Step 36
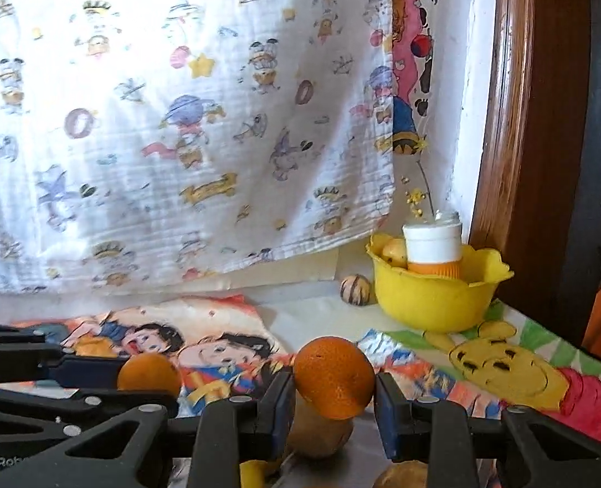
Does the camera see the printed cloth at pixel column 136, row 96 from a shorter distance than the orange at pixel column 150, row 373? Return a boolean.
False
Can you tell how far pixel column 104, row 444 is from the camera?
Approximately 0.073 m
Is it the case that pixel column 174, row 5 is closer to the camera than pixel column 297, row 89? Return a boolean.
True
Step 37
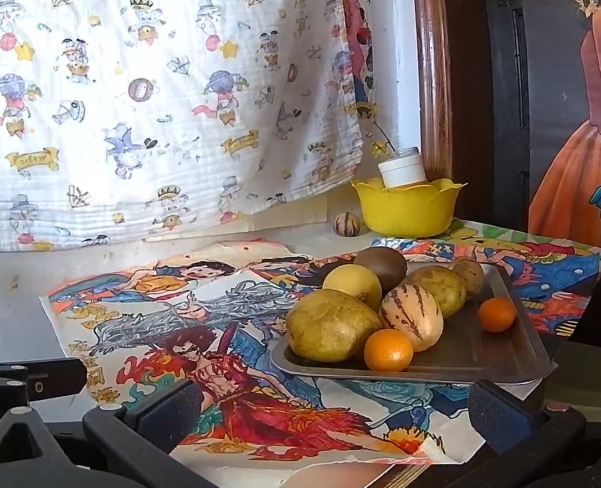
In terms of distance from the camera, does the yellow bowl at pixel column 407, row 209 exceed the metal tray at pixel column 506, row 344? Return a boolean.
True
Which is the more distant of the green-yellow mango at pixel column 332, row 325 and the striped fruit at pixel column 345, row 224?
The striped fruit
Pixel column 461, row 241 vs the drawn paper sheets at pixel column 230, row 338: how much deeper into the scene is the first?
Approximately 0.379 m
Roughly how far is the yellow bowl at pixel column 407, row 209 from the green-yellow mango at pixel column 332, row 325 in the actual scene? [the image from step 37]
Approximately 0.450 m
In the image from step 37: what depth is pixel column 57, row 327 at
Approximately 0.387 m
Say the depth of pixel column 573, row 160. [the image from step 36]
Approximately 0.650 m
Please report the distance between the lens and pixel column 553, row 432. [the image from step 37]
Approximately 0.066 m
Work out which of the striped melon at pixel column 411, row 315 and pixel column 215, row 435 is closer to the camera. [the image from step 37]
Pixel column 215, row 435
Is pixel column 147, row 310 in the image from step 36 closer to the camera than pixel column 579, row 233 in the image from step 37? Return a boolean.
True
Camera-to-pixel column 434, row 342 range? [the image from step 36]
Approximately 0.523 m
